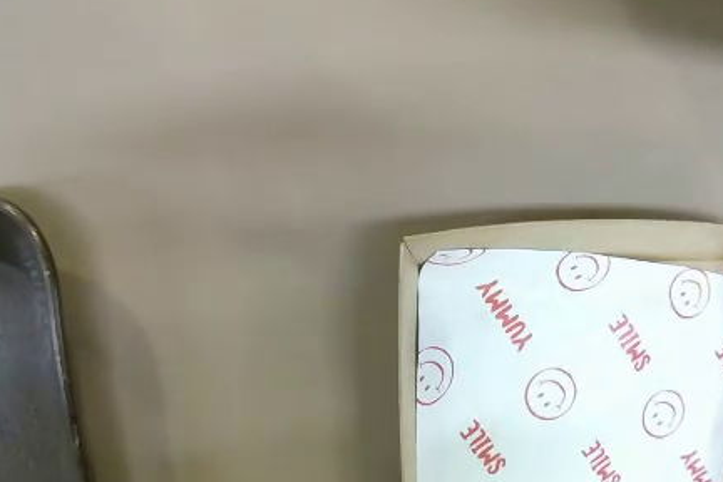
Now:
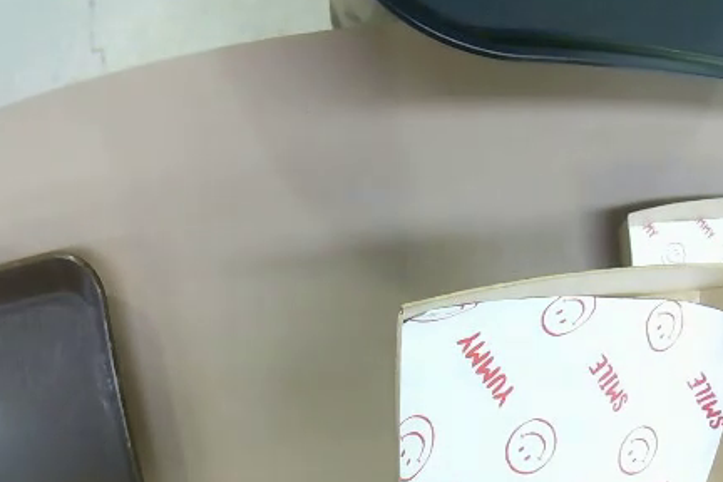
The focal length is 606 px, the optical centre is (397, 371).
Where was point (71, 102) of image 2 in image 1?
out of view
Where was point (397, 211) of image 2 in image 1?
[592, 179]
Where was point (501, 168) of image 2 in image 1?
out of view
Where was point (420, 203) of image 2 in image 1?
[628, 172]
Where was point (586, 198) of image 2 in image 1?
out of view
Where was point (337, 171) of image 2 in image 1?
[500, 95]
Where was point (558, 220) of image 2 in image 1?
out of view
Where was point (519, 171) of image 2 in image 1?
out of view
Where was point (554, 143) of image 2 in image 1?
out of view
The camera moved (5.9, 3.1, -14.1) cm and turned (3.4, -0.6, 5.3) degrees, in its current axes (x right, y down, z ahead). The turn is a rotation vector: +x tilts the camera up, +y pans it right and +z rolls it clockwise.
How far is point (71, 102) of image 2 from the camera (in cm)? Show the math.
In image 1: out of view, so can't triangulate
Depth by eye ≈ 29.6 cm
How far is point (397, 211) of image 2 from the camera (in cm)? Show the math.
In image 1: (592, 179)
Lens distortion: too large to triangulate
Depth by eye ≈ 32.6 cm
